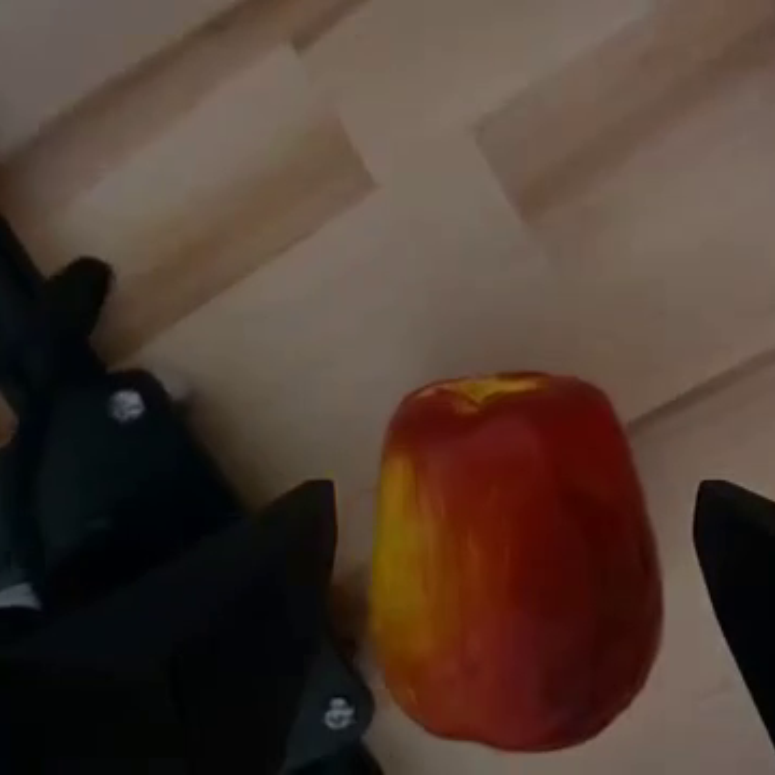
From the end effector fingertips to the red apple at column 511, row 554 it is 21 mm.
